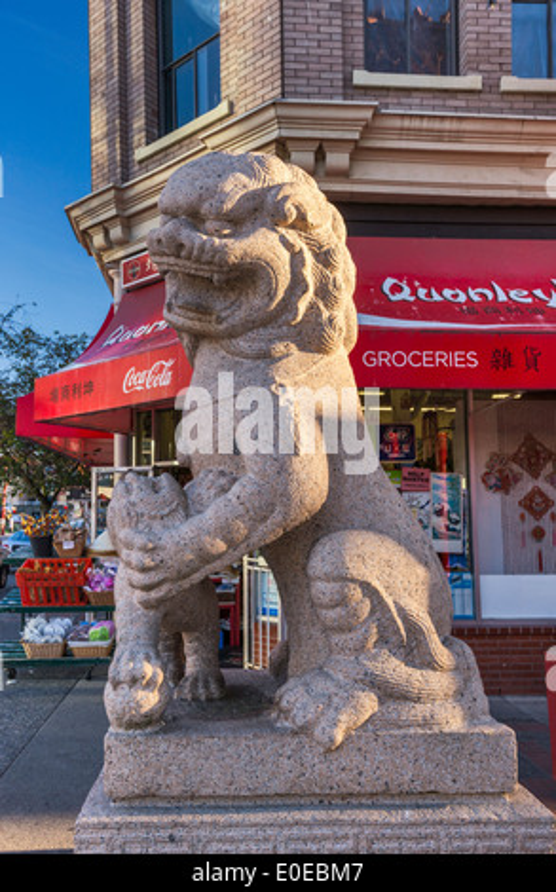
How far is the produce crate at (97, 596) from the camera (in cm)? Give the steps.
Edges: (85, 596), (114, 598)
Real size ≈ 28.4 cm
Size in the image = sqrt((114 - 85)^2 + (598 - 596)^2) = 29 px
Focal length ≈ 700 px
Depth = focal length * real size / size in the image = 700 * 28.4 / 29 = 685.5 cm
